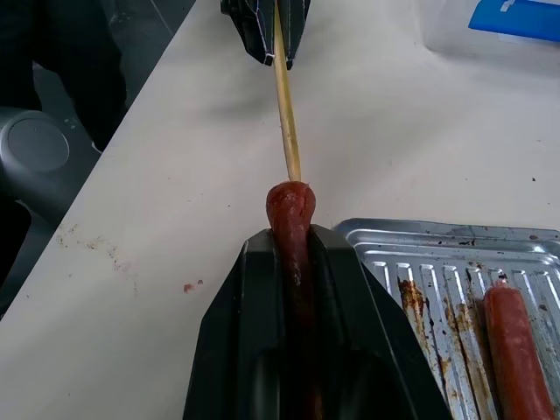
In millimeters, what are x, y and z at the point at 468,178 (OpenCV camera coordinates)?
(119, -19, 210)

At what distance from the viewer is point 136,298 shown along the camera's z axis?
152 millimetres

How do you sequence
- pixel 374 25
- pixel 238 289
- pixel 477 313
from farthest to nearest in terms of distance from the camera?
pixel 374 25 → pixel 477 313 → pixel 238 289

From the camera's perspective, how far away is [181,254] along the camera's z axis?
0.543 ft

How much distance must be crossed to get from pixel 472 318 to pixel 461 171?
0.09 meters

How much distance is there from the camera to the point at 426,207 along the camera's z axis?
0.19 m

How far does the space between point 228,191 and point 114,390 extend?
0.10 m

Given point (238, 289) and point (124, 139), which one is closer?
point (238, 289)

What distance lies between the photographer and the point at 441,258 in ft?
0.57

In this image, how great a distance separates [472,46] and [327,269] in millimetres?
285

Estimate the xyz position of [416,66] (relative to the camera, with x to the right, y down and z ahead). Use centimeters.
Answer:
(11.0, -11.1, 26.7)

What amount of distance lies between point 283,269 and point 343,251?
0.052ft

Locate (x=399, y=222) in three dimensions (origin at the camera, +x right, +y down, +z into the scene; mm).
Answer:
(64, 7, 178)

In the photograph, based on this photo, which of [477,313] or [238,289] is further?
[477,313]

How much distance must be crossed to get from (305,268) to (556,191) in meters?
0.22

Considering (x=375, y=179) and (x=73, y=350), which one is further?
(x=375, y=179)

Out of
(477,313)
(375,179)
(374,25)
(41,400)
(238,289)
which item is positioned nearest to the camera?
(238,289)

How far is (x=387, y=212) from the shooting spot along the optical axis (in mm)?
189

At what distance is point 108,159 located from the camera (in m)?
0.19

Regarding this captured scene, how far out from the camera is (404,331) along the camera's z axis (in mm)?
62

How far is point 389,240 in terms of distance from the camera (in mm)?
176

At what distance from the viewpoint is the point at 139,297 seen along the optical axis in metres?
0.15

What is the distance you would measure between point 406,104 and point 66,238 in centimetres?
22.6
